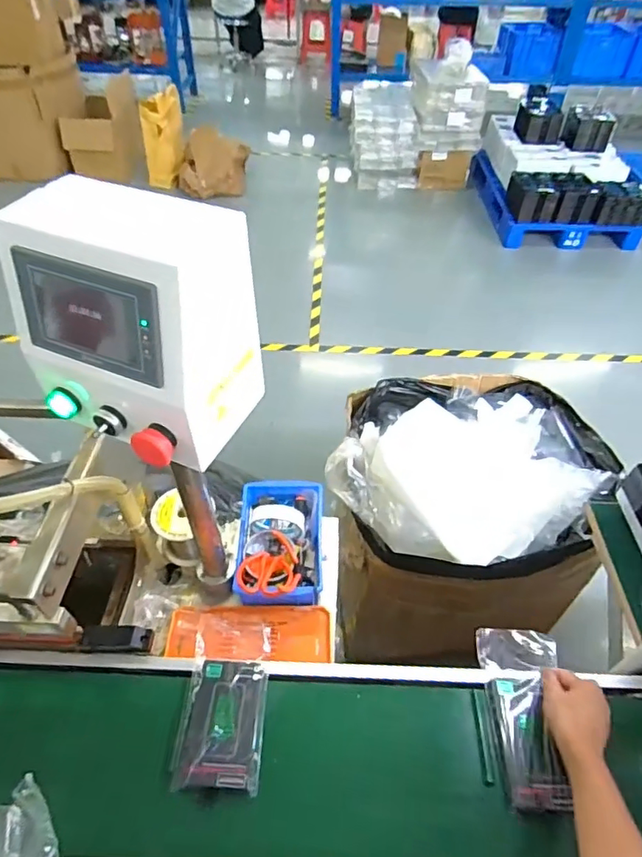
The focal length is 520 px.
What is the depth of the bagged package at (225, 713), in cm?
65.0
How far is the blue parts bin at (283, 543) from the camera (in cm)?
84.4
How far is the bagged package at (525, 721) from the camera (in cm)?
61.9
